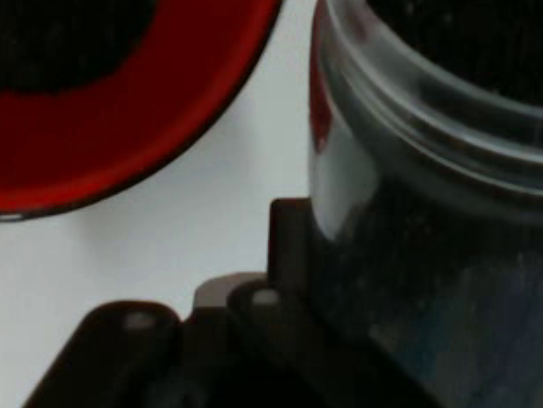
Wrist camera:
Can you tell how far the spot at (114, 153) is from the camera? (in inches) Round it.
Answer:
11 inches
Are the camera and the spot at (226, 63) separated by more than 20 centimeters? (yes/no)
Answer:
Yes
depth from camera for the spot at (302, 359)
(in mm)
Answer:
124 millimeters
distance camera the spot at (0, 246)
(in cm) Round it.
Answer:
34 centimeters
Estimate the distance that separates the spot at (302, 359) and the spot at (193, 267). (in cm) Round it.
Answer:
25 centimeters
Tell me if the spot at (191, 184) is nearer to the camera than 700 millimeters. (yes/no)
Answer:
Yes
